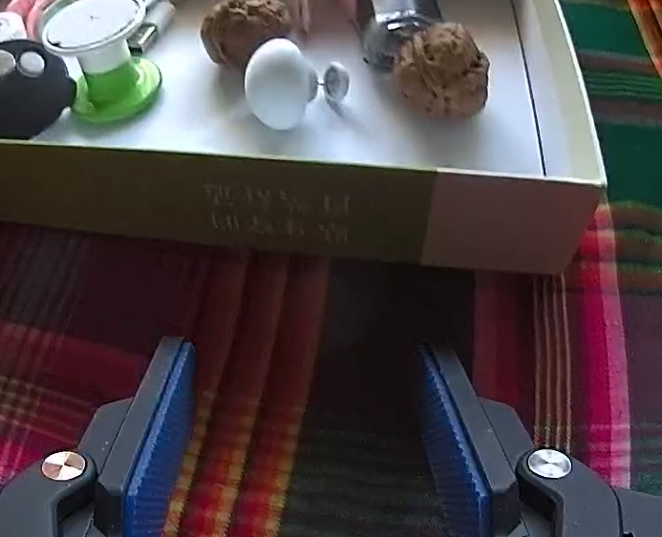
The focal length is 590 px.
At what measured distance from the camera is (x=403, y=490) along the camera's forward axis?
0.118 m

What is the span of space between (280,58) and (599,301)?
107 millimetres

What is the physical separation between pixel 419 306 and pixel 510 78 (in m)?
0.090

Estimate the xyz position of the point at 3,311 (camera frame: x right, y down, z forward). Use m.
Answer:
(-0.088, 0.014, 0.142)

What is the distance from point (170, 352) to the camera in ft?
0.349

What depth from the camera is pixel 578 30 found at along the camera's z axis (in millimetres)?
201

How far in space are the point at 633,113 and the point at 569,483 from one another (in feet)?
0.470

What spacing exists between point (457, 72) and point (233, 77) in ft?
0.249

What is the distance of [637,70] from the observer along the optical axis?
18.8 cm

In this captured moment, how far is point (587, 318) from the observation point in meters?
0.137

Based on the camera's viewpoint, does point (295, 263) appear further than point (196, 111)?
No

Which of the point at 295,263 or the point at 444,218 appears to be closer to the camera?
the point at 444,218

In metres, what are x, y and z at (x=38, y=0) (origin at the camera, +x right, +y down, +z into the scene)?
(-0.121, -0.109, 0.203)

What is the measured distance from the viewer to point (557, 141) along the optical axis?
14.8 centimetres

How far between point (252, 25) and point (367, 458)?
0.425 feet

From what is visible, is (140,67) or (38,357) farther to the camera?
(140,67)

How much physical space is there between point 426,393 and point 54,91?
14.8 centimetres

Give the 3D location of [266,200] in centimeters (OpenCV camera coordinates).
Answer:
(-1.4, -1.5, 12.9)

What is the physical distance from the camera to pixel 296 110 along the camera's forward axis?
0.161 metres

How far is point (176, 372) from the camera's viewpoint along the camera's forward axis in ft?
0.338

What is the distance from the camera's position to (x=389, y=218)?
0.128 metres

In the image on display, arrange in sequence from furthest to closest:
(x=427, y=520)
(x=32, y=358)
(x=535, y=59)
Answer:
(x=535, y=59) > (x=32, y=358) > (x=427, y=520)

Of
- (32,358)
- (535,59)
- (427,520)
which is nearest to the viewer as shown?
(427,520)
